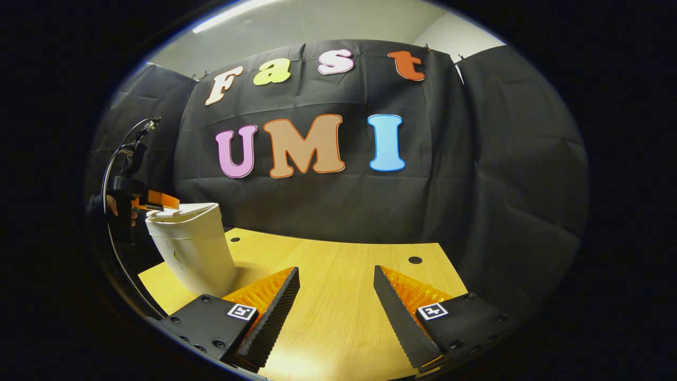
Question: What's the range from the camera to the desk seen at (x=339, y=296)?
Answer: 40.8 cm

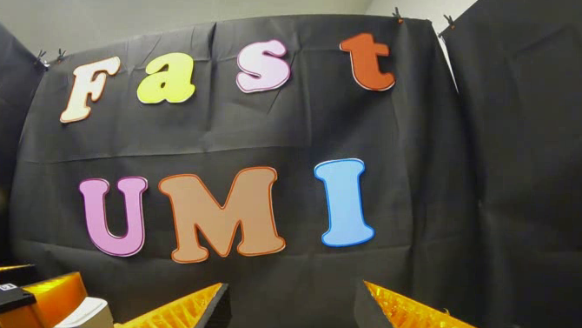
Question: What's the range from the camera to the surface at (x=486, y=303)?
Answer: 65.3 cm

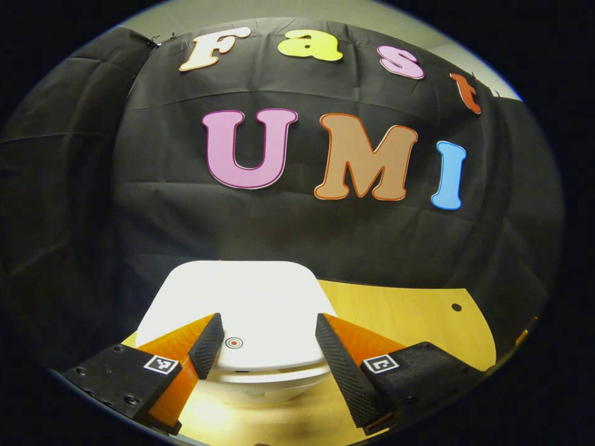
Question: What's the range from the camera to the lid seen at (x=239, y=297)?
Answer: 18.7 cm

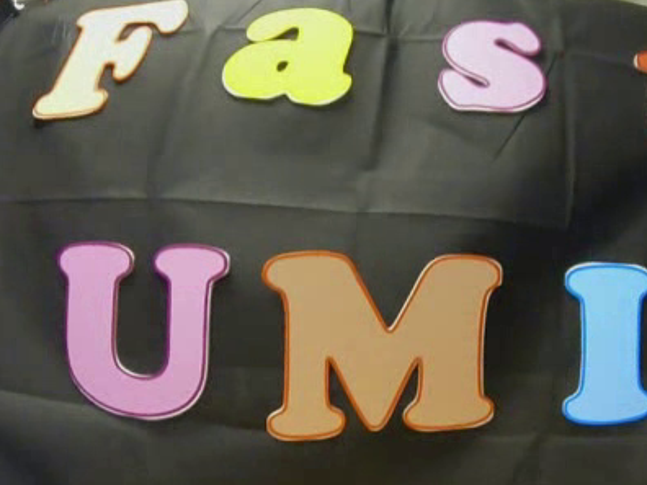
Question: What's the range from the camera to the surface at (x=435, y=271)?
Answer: 71.7 cm

